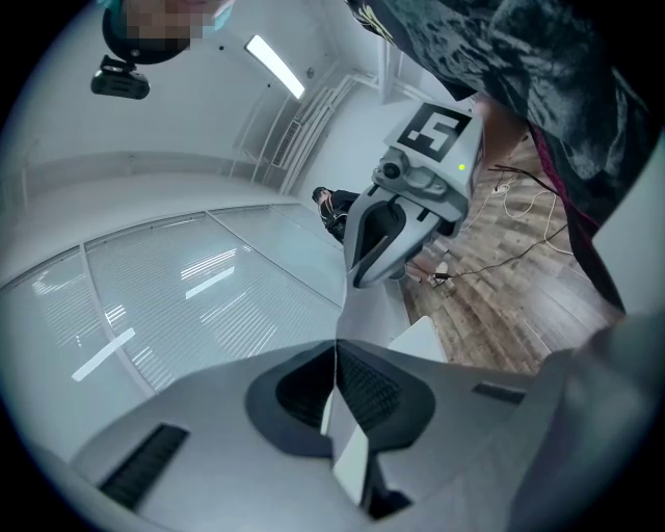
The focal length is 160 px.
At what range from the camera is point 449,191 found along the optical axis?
121 mm

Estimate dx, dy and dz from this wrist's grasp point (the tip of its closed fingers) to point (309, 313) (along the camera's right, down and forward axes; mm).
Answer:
(-154, 229, 773)

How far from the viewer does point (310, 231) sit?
1842mm

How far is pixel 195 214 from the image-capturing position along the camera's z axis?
0.907 m

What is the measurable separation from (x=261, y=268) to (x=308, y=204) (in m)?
2.044

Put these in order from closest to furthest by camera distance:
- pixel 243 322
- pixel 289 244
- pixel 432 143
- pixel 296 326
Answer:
pixel 432 143, pixel 243 322, pixel 296 326, pixel 289 244

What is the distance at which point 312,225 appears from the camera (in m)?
2.017

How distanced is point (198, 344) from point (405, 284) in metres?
2.005

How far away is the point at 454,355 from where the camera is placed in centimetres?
75.1

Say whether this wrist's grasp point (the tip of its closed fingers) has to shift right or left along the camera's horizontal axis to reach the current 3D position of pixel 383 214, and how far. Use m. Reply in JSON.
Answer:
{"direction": "right", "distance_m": 0.049}

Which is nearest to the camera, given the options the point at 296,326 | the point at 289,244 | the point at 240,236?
the point at 296,326

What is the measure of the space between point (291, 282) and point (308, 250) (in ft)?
1.633

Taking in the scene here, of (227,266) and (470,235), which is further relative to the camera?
(470,235)

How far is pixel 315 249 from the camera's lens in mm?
1523

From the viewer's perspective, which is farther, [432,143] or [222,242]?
[222,242]

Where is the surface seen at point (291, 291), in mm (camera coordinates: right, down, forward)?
(-262, 163, 934)

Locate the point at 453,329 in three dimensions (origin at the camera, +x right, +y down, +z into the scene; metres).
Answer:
(0.811, 0.444, 0.874)

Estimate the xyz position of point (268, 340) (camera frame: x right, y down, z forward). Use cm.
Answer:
(-29.8, 34.3, 64.2)

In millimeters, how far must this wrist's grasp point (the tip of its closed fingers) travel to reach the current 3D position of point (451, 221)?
134

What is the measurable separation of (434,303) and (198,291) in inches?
63.99

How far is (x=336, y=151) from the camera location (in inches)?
89.41

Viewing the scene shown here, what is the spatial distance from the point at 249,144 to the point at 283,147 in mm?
476

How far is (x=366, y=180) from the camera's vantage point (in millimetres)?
2291

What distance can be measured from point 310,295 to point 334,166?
90.13 inches

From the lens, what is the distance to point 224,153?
1.471 metres

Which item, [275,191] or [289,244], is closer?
[289,244]

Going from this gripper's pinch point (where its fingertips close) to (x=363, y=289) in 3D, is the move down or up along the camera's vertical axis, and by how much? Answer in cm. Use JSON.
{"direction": "up", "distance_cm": 2.7}
